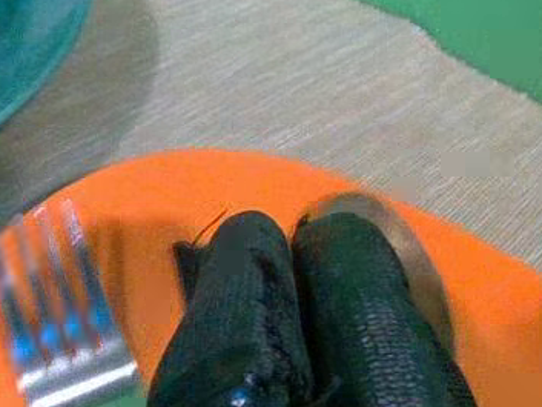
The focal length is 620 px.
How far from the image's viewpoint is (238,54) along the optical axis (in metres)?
0.24

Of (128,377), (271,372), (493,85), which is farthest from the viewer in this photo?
(493,85)

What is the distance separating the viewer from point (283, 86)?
0.23m

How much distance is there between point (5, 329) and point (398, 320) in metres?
0.11

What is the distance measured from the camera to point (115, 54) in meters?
0.23

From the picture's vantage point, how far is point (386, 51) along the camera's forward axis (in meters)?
0.25

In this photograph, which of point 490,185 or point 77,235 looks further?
point 490,185

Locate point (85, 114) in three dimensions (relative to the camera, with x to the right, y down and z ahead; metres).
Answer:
(-0.062, -0.030, 0.205)

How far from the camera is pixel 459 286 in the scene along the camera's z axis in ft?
0.59

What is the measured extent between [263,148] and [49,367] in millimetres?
99

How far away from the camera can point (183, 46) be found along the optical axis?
0.778ft

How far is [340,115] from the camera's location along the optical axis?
222 mm

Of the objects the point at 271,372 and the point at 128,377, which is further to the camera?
the point at 128,377

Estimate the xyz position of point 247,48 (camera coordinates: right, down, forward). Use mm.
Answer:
(-9, -60, 241)

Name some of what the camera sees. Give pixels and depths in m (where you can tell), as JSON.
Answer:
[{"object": "spoon", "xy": [421, 272]}, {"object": "fork", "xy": [68, 341], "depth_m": 0.141}]

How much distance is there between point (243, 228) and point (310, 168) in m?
0.12

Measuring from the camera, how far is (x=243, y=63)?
0.23 metres

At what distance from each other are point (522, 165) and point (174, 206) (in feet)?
0.40
